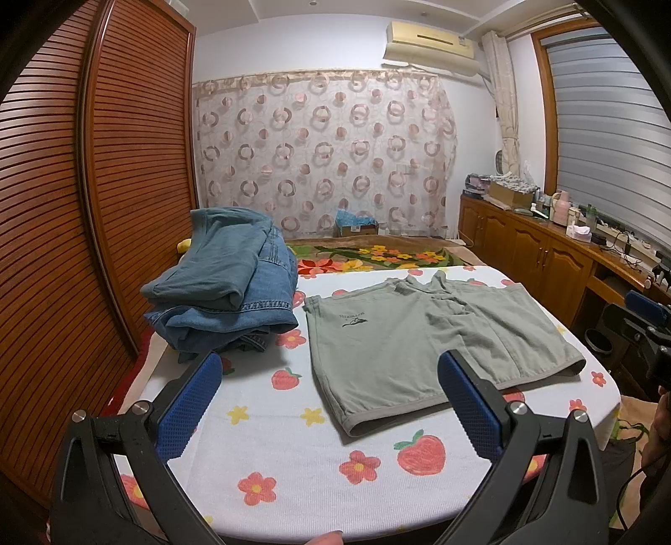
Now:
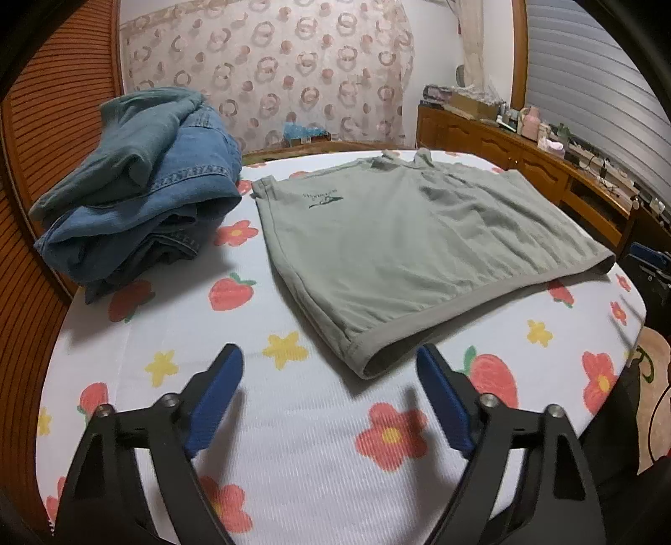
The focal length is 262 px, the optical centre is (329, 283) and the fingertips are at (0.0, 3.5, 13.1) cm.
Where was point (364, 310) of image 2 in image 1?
[358, 401]
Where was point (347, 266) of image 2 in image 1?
[357, 373]
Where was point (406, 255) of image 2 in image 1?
[396, 369]
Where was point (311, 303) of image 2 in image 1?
[330, 395]
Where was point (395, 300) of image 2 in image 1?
[379, 398]
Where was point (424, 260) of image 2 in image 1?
[408, 373]
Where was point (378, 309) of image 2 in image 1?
[366, 402]
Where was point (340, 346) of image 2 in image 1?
[341, 419]
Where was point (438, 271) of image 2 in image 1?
[415, 381]
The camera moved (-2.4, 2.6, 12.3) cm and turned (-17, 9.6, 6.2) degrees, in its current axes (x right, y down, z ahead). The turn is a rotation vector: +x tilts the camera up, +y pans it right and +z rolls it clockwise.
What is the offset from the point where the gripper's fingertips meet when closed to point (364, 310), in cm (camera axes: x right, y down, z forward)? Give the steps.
In image 1: (358, 401)
Lens distortion: too large to triangulate
Depth by eye ≈ 14.6 cm
Right of the camera = (x - centre x) · depth / focal length = (364 - 329) · 14.6 / 262 = 2.0 cm
Down from the camera = (y - centre y) · depth / focal length = (310 - 283) · 14.6 / 262 = 1.5 cm
Offset = (right, down, depth) - fingertips = (2.0, 1.5, 14.6) - (0.0, 3.5, 13.1) = (2.0, -2.0, 1.5) cm
Between the fingers? no
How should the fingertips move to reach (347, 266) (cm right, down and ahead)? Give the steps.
In image 1: (357, 373)
Lens distortion: too large to triangulate
Depth by eye ≈ 18.2 cm
Right of the camera = (x - centre x) · depth / focal length = (347 - 329) · 18.2 / 262 = 1.3 cm
Down from the camera = (y - centre y) · depth / focal length = (266 - 283) · 18.2 / 262 = -1.2 cm
Offset = (right, down, depth) - fingertips = (1.3, -1.2, 18.2) - (0.0, 3.5, 13.1) = (1.3, -4.7, 5.1) cm
Between the fingers? no
